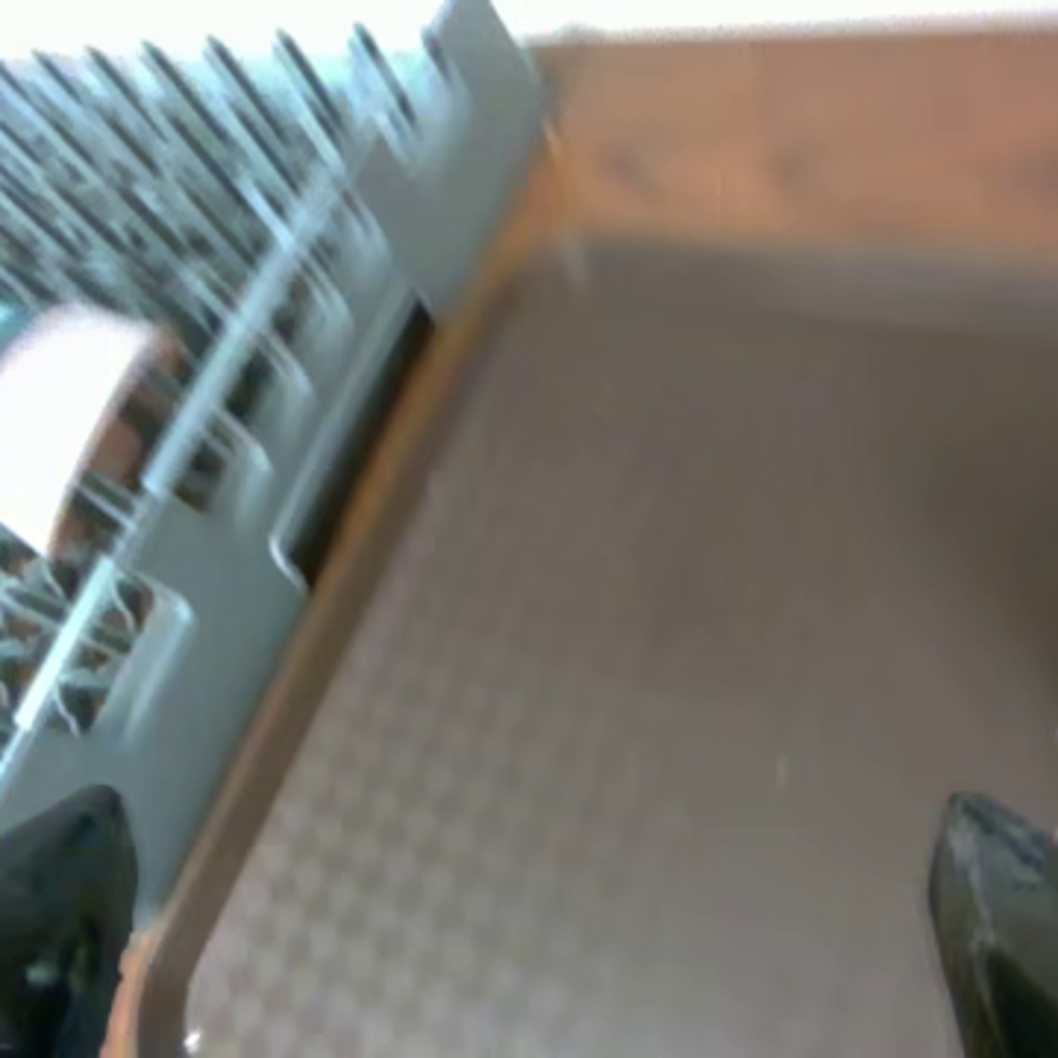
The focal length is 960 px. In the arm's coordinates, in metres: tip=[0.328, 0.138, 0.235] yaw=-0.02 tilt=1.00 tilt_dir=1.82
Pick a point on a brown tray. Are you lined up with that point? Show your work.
Brown tray: at (768, 568)
Where the gripper would land if lowered straight down: (822, 1002)
Offset right in the image: about 0.001 m
Offset up in the image: about 0.146 m
Image right, in the arm's axes = (cos(yaw), sin(yaw)) = (cos(-0.02), sin(-0.02)) = (1.000, -0.020)
Image up, in the arm's axes = (-sin(yaw), cos(yaw)) = (0.020, 1.000)
Move = offset right * image right + offset up * image up = 0.001 * (1.000, -0.020) + 0.146 * (0.020, 1.000) = (0.004, 0.146) m
Goal = tip + move = (0.328, 0.138) + (0.004, 0.146) = (0.332, 0.284) m
Distance to move = sqrt(0.004^2 + 0.146^2) = 0.146 m
Lined up (within 0.02 m)? 0.146 >= 0.02, so no
